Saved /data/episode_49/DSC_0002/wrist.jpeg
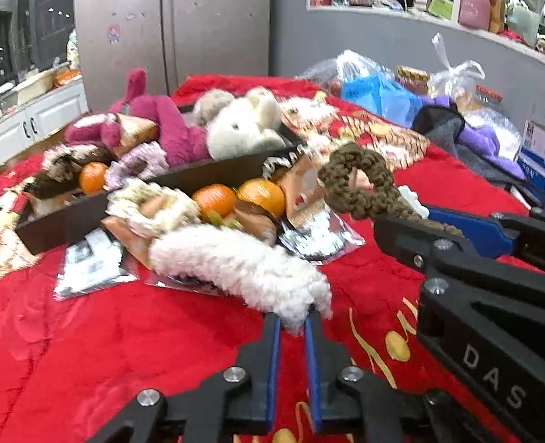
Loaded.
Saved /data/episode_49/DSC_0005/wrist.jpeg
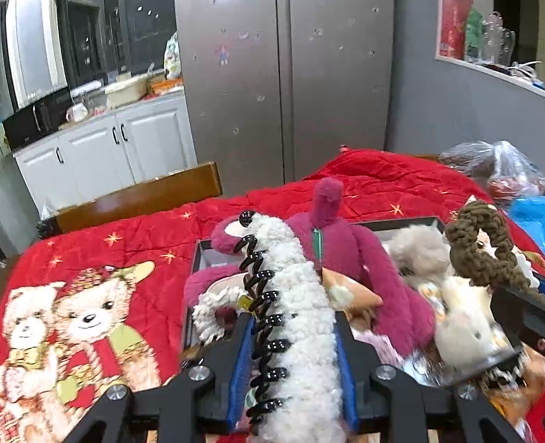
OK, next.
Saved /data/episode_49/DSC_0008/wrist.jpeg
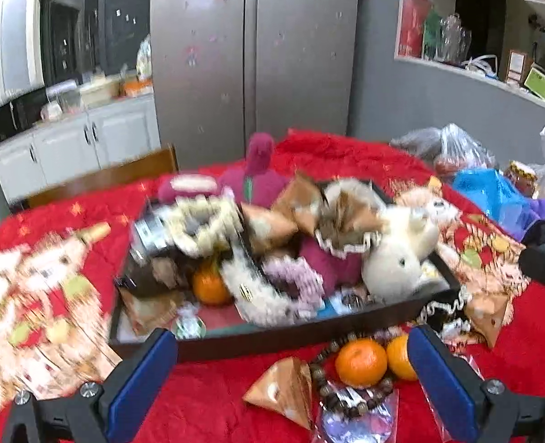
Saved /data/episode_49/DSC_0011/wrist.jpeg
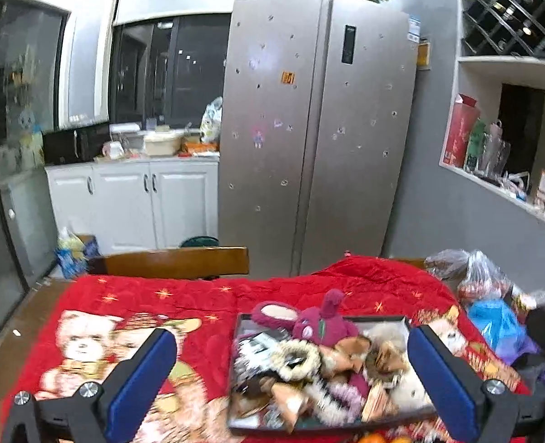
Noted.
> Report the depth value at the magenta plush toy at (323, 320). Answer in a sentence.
It's 39.9 cm away.
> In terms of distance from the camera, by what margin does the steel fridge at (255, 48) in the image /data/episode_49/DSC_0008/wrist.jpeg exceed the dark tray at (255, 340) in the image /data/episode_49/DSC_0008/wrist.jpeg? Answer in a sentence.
The steel fridge at (255, 48) in the image /data/episode_49/DSC_0008/wrist.jpeg is 81.8 cm farther back.
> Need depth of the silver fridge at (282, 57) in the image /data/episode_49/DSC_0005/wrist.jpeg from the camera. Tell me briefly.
Maybe 97.9 cm.
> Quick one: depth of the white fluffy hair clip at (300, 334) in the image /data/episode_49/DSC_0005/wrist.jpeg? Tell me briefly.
Depth: 9.1 cm.
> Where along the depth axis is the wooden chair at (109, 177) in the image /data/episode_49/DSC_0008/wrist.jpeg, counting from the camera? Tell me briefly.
Approximately 54.7 cm.
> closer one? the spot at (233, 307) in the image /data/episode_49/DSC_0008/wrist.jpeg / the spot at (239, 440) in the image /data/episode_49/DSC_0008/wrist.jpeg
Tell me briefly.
Looks like the spot at (239, 440) in the image /data/episode_49/DSC_0008/wrist.jpeg.
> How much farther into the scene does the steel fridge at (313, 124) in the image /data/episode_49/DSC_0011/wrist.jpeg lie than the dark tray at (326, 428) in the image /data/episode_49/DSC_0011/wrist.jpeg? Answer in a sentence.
The steel fridge at (313, 124) in the image /data/episode_49/DSC_0011/wrist.jpeg is farther by 93.7 cm.
